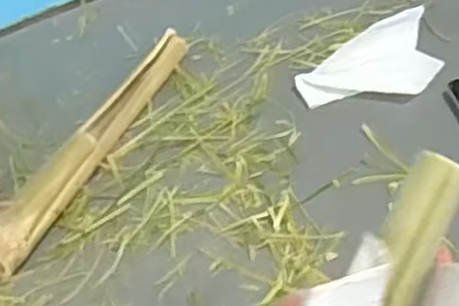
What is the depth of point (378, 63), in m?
0.585
